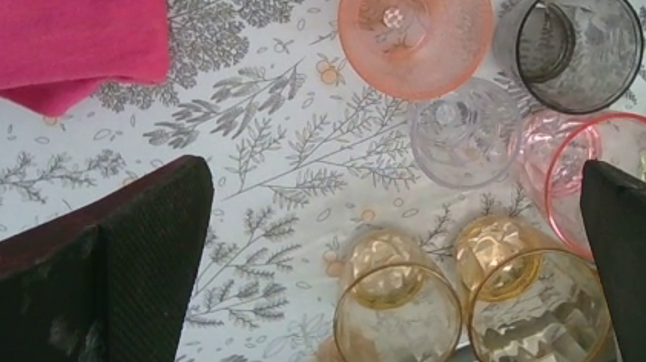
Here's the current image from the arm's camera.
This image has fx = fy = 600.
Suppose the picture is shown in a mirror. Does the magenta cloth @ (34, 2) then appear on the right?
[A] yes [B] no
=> A
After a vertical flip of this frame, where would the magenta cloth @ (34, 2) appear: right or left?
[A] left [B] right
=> A
